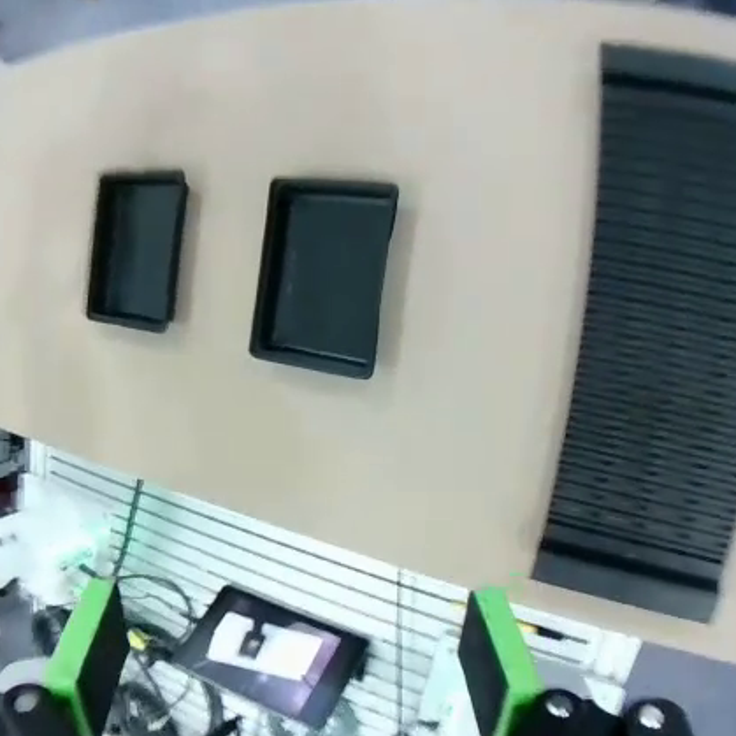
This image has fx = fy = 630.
Would you say the black ESD tray @ (329,230) is wider than 9 cm? Return a boolean.
true
Compute the real length of the black ESD tray @ (329,230). Give it in centimetres.
~18.9 cm
Could you estimate how far the black ESD tray @ (329,230) is from the camera? Give it in centimetres.
~62.2 cm
